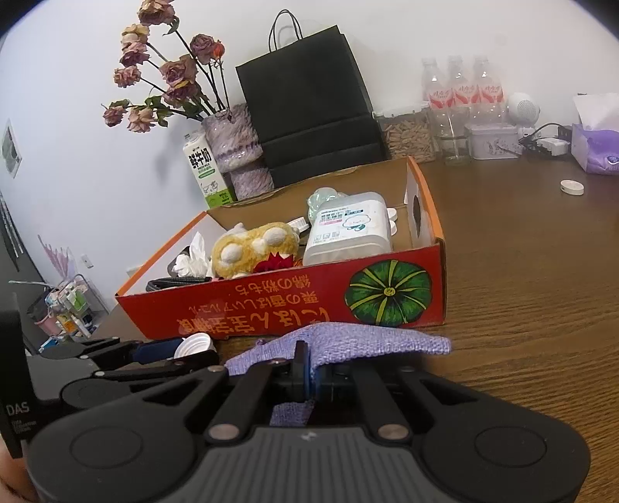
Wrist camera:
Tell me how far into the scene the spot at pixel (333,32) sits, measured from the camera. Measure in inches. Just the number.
15.6

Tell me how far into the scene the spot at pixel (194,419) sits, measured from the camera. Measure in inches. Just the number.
2.4

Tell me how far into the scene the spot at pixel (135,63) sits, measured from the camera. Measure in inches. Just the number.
15.4

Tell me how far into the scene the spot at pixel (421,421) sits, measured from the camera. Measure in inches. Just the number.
2.5

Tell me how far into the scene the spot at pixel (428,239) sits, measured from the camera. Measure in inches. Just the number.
7.3

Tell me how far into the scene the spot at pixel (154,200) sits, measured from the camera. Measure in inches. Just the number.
36.1

